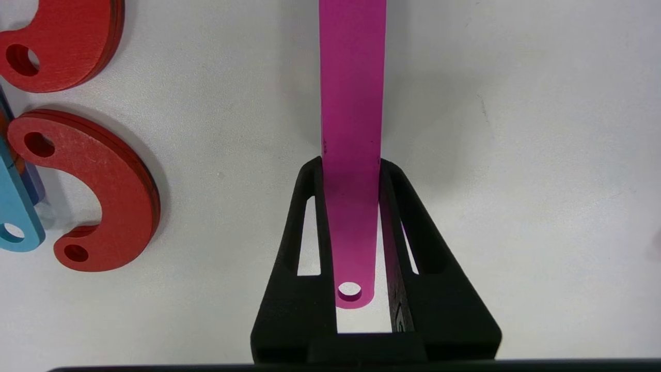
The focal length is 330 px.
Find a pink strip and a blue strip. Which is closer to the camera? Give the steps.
Pink strip: pixel (352, 104), depth ≈ 10.1 cm
Blue strip: pixel (15, 217), depth ≈ 12.9 cm
Comparison: 10.1 < 12.9
Closer to the camera: pink strip
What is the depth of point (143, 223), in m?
0.135
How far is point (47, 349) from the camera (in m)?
0.182
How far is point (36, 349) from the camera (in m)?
0.182
